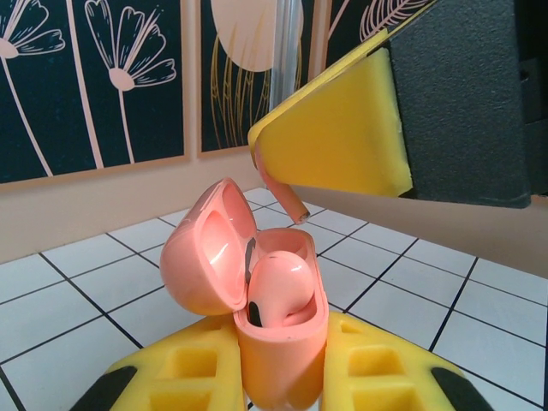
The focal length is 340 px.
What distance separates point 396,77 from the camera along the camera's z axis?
7.4 cm

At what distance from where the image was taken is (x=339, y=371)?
62 mm

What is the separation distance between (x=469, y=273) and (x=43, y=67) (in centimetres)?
67.7

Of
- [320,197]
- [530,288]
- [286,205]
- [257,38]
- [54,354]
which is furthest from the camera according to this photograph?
[320,197]

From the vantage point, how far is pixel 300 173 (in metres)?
0.09

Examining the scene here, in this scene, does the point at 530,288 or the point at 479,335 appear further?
the point at 530,288

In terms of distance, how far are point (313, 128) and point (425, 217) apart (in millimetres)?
665

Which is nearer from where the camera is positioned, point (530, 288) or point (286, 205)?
point (286, 205)

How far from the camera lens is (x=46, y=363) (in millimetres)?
314

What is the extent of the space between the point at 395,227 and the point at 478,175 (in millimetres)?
676

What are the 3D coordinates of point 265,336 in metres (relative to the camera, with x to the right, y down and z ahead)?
(-0.001, 0.026, 0.067)

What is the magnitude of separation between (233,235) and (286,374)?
0.116 feet

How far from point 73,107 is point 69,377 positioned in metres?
0.36

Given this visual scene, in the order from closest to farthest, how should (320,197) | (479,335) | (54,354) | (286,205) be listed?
1. (286,205)
2. (54,354)
3. (479,335)
4. (320,197)

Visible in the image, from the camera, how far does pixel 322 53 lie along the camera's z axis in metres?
0.74

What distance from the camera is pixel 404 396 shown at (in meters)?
0.06

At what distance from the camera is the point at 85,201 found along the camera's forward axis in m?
0.53

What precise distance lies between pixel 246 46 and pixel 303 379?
29.16 inches

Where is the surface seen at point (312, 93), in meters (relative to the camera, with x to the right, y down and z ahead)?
(0.010, -0.028, 0.082)

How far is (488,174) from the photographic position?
0.08m

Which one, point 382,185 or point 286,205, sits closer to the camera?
point 382,185

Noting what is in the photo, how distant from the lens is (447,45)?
0.07 metres

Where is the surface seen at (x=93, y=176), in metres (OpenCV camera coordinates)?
(-0.282, -0.048, 0.532)
